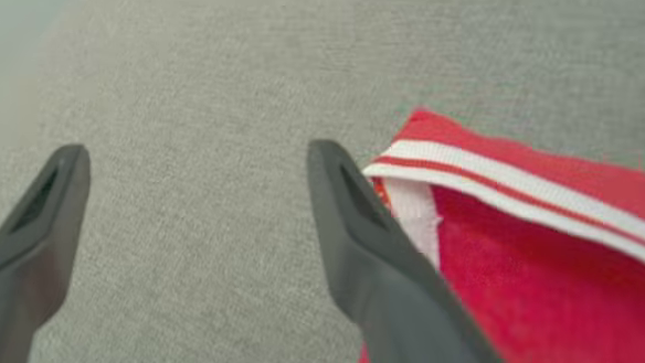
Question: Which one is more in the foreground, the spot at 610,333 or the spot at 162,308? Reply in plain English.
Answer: The spot at 610,333 sits closer.

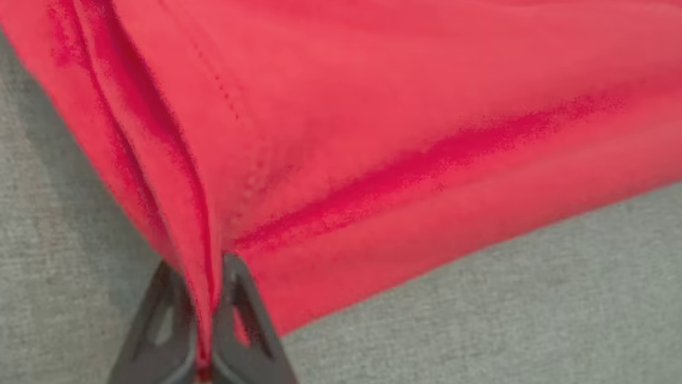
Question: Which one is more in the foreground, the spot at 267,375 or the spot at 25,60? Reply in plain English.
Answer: The spot at 267,375 sits closer.

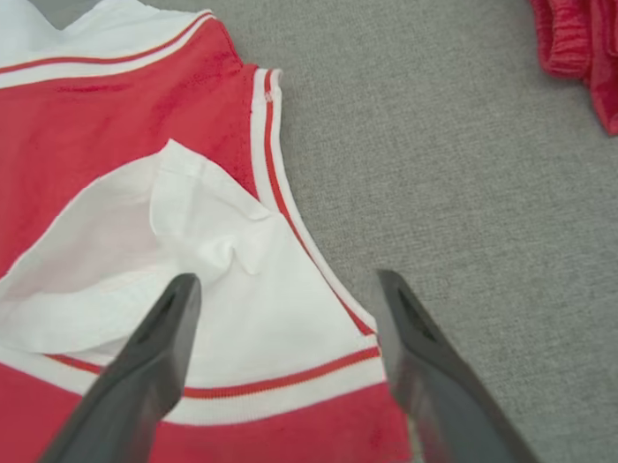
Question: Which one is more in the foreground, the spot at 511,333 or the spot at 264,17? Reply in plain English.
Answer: The spot at 511,333 sits closer.

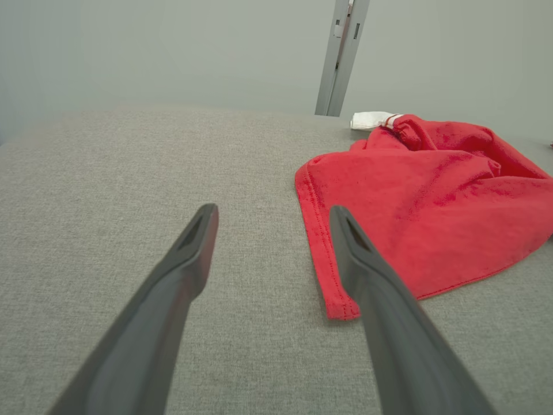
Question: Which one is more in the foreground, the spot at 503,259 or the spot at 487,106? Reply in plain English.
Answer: The spot at 503,259 sits closer.

